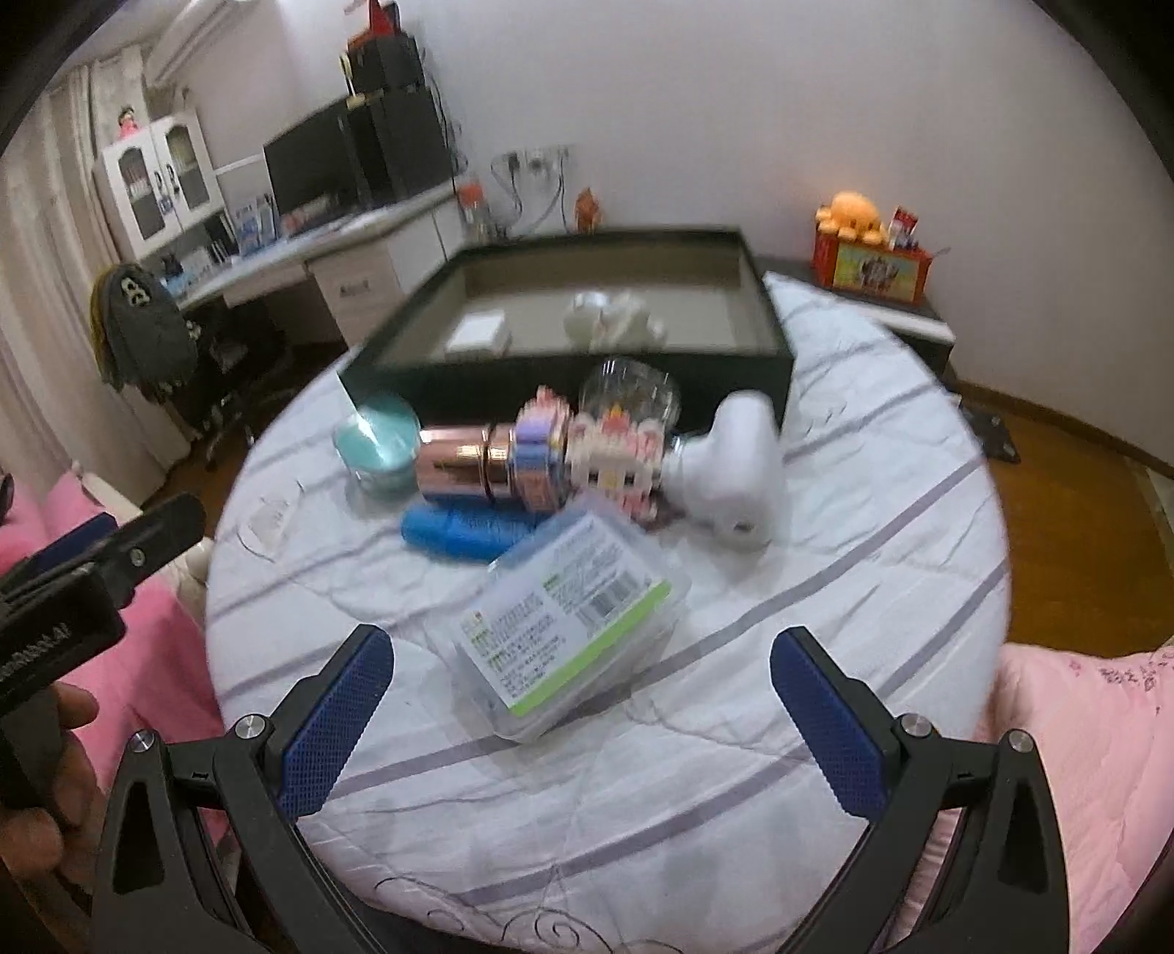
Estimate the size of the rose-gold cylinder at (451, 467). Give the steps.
Physical span ≈ 3.6 cm
Edges: (451, 498), (453, 427)
Apparent span = √((453 − 451)² + (498 − 427)²) = 71 px
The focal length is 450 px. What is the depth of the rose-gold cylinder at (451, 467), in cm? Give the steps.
Depth = focal length × physical span ÷ apparent span = 450 × 3.6 ÷ 71 = 22.8 cm
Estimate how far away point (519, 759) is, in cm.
15.2
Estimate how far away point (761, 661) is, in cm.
16.2
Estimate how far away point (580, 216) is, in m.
1.177
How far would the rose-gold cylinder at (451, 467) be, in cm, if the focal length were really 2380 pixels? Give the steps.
Depth = focal length × physical span ÷ apparent span = 2380 × 3.6 ÷ 71 = 120.7 cm
